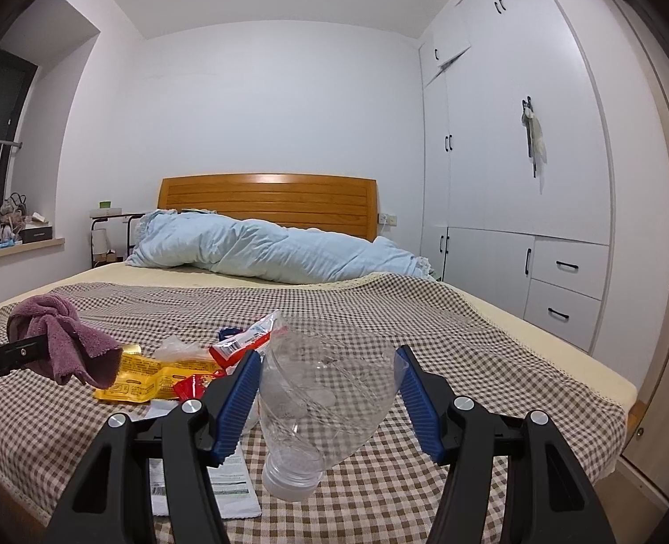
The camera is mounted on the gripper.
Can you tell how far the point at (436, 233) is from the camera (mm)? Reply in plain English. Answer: The camera is separated from the point at (436, 233) by 2013 millimetres.
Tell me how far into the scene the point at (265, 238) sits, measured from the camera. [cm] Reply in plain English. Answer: The z-distance from the camera to the point at (265, 238) is 100.0 centimetres.
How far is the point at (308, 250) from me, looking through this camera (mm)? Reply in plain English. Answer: The depth of the point at (308, 250) is 991 millimetres.
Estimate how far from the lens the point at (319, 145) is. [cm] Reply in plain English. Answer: In camera coordinates, the point at (319, 145) has a depth of 205.2 centimetres.
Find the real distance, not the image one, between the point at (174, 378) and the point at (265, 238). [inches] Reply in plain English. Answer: The actual distance between the point at (174, 378) and the point at (265, 238) is close to 30.0 inches.
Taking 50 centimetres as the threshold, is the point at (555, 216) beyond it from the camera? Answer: Yes.
